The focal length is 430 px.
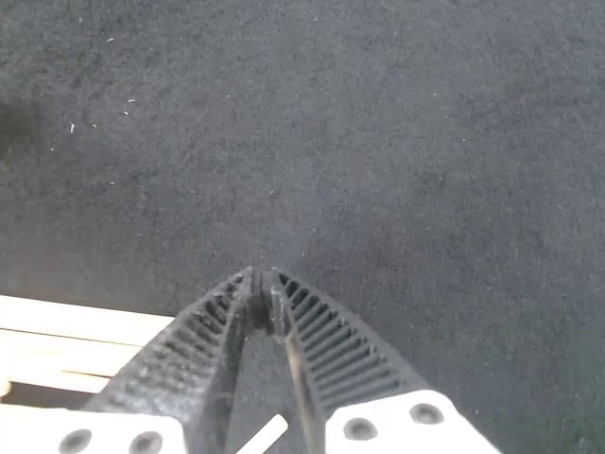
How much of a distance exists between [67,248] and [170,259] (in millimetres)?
40

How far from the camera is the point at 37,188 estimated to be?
0.556 ft

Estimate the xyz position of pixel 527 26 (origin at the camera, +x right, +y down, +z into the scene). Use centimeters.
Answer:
(9.9, -8.2, 18.3)

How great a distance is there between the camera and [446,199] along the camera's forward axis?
0.169 m

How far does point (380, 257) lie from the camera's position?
6.48 inches

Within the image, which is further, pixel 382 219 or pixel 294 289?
pixel 382 219

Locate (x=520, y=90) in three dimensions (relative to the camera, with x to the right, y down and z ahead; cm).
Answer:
(9.2, -5.4, 17.8)

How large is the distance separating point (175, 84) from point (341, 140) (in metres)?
0.073

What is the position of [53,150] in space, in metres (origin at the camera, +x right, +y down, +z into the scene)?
(-0.098, -0.028, 0.173)

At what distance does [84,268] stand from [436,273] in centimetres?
13.4

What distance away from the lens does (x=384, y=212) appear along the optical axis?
168 millimetres

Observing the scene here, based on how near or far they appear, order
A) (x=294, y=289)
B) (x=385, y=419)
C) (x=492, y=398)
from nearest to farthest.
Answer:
(x=385, y=419), (x=294, y=289), (x=492, y=398)

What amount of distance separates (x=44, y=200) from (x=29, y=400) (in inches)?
2.90

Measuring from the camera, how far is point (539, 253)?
0.541ft

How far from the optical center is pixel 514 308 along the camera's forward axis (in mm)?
161

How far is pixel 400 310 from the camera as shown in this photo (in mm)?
161

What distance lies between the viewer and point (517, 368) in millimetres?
157

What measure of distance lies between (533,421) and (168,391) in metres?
0.134

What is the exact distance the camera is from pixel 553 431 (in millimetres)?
152

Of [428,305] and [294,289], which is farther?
[428,305]

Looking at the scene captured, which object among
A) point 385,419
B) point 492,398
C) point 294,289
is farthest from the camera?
point 492,398

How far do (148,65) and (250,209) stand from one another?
0.075 m
